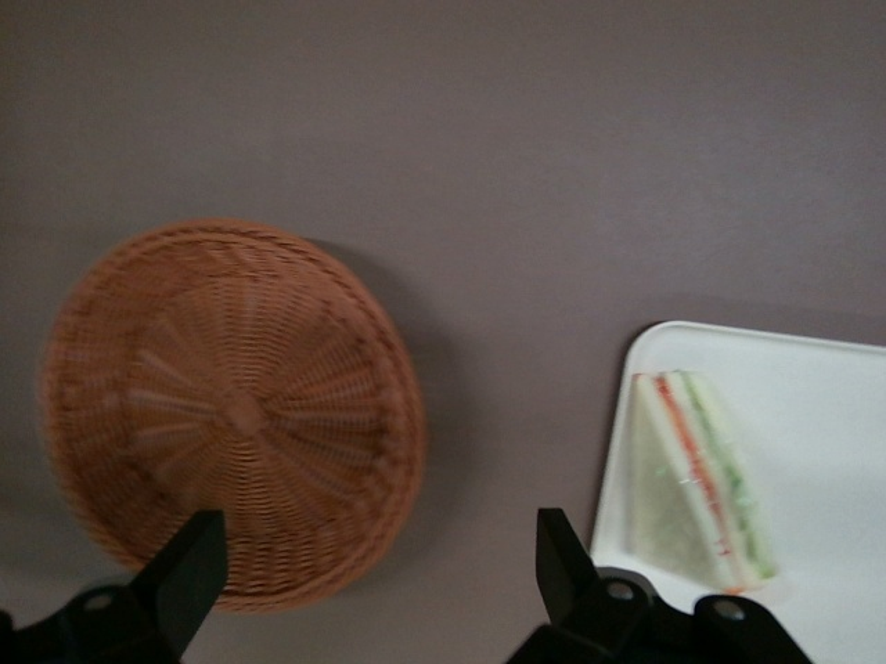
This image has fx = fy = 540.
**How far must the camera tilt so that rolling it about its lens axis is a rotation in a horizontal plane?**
11 degrees

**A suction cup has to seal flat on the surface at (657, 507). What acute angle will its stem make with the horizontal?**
89 degrees

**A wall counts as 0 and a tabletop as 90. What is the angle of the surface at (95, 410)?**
37 degrees

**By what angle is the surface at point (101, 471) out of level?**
56 degrees

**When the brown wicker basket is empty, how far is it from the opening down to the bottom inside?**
42 mm

